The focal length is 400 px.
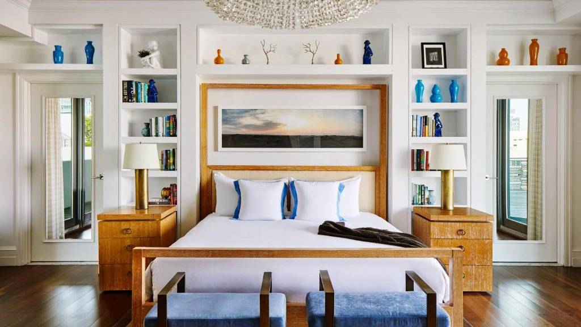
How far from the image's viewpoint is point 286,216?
3.88 meters

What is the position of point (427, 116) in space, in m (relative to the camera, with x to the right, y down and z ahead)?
(1.39, -0.48, 4.07)

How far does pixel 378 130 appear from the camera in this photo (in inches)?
167

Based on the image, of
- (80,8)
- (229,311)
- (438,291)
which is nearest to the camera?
(229,311)

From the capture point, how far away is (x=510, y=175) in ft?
14.1

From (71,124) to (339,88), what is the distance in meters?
2.89

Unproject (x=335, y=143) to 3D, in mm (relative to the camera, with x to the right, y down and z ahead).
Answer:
(478, -213, 4242)

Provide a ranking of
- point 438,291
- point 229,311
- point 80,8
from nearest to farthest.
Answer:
point 229,311 → point 438,291 → point 80,8

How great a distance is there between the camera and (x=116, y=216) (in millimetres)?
3398

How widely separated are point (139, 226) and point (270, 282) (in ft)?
5.81

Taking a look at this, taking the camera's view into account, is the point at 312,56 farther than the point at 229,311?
Yes

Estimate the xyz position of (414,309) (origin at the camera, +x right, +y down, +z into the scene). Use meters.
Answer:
(0.62, 0.72, 1.99)

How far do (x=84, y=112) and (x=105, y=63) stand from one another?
71 centimetres

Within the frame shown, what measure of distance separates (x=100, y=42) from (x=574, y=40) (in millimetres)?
4983

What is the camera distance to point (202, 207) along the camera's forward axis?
4.14m

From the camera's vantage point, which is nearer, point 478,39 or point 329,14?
point 329,14

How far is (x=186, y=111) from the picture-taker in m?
3.96

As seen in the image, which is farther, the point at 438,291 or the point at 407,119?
the point at 407,119

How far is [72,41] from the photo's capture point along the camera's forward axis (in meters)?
4.21

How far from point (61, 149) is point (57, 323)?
216 centimetres

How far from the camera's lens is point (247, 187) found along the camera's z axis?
148 inches

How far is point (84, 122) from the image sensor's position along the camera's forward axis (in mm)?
4301

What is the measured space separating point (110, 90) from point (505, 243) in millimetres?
4357
